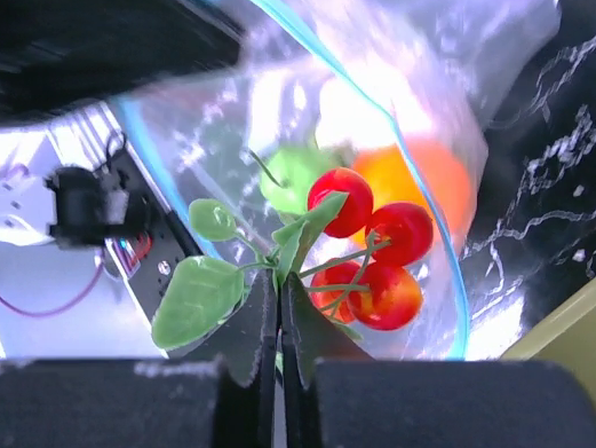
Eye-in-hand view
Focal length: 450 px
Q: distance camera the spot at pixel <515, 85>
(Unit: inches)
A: 14.4 inches.
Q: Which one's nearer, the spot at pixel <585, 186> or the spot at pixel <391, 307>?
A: The spot at pixel <391, 307>.
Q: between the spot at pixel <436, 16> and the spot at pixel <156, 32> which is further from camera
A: The spot at pixel <436, 16>.
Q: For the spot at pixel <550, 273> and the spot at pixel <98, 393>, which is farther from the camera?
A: The spot at pixel <550, 273>.
